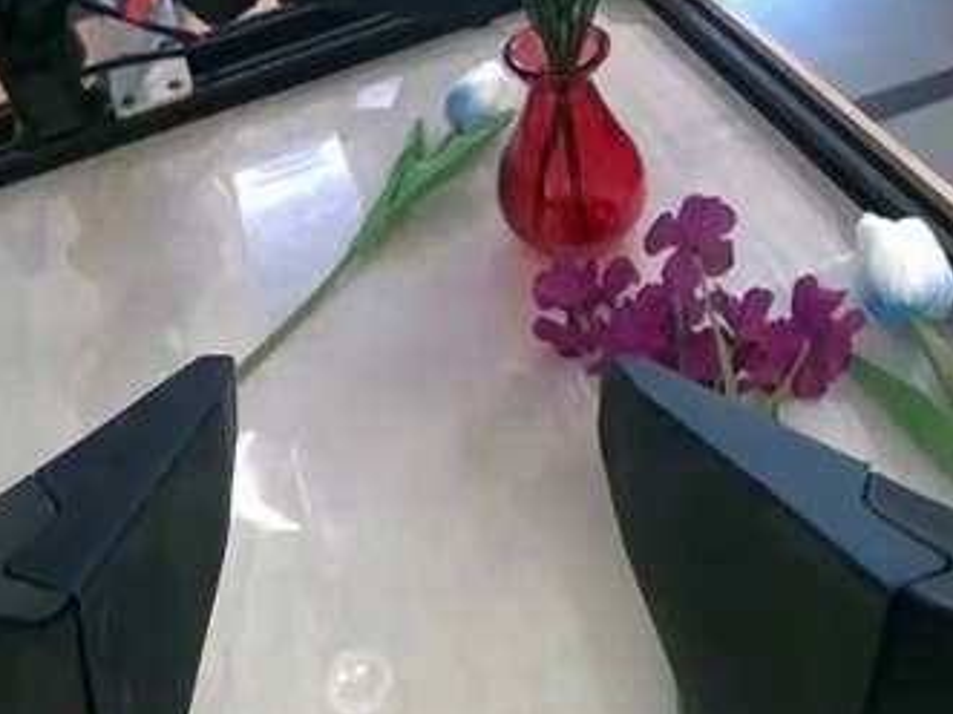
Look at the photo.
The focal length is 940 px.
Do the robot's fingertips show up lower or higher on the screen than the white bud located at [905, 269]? The robot's fingertips are lower in the photo.
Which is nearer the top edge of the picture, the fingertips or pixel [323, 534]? The fingertips are closer to the top edge than pixel [323, 534].
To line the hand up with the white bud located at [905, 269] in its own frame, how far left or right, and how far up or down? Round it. The gripper should go 20 cm right and 8 cm down.
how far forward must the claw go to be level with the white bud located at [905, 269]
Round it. Close to 24 cm.
